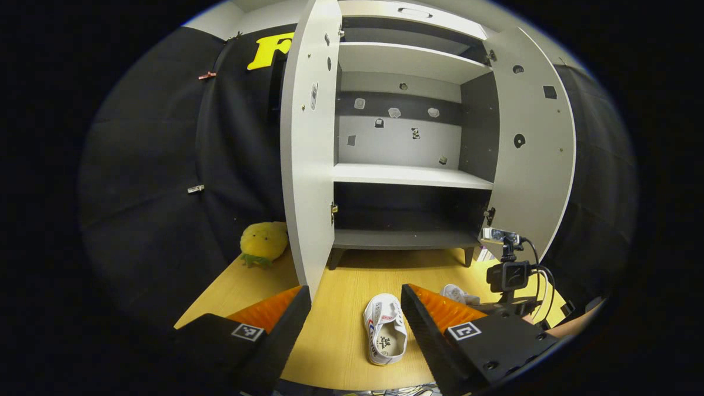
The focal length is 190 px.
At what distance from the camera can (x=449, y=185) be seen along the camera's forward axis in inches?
17.60

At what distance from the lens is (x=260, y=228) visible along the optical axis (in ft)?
1.941

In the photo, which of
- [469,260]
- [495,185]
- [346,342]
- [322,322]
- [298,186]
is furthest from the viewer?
[469,260]

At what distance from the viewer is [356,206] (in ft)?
2.476

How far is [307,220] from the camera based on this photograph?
0.281m

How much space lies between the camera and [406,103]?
619 mm

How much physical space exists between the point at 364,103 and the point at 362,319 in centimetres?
79.2

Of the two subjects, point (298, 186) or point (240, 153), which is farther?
point (240, 153)

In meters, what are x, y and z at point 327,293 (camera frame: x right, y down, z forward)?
(-0.071, 0.306, 0.466)

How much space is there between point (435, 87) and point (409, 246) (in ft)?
2.253

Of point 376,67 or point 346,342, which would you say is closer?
point 346,342

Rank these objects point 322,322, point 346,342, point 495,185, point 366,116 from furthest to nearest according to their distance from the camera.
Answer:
point 366,116
point 495,185
point 322,322
point 346,342

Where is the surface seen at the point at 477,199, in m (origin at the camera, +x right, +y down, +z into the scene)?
(0.414, 0.003, 0.523)

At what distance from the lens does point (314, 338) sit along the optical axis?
30.7 cm

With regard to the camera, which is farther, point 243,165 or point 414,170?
point 243,165

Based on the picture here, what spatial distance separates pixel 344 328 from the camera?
34.6 cm

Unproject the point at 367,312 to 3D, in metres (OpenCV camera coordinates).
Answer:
(0.035, 0.308, 0.367)

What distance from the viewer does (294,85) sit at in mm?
177

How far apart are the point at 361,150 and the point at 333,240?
39.8cm

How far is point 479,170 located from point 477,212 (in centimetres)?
15.8

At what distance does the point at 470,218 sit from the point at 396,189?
315 mm

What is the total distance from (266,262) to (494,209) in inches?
28.70

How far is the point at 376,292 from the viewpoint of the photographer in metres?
0.469
